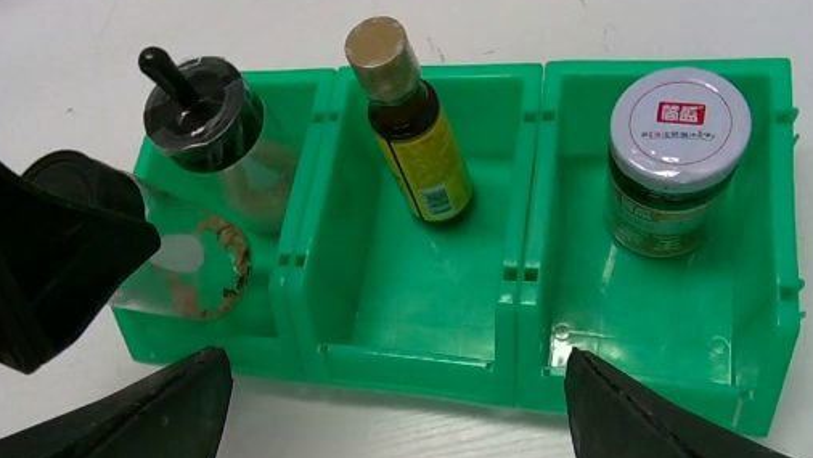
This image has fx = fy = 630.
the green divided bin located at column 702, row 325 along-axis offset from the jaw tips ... 13 centimetres
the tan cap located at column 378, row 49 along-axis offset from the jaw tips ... 17 centimetres
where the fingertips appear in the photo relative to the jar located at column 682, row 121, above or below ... Below
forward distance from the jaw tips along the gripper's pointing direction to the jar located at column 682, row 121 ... 16 centimetres
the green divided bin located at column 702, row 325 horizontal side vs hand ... Right
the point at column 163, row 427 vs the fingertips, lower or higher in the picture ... Lower
